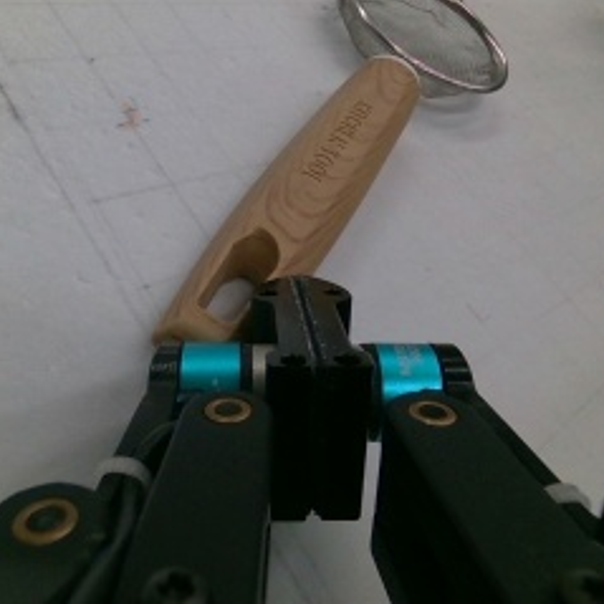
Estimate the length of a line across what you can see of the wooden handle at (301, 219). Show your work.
Real size: about 2.2 cm
Edges: (256, 184), (332, 243)
Size in the image = sqrt((332 - 256)^2 + (243 - 184)^2) = 96 px
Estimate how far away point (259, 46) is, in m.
0.18
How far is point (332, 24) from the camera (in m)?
0.21
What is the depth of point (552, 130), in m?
0.23
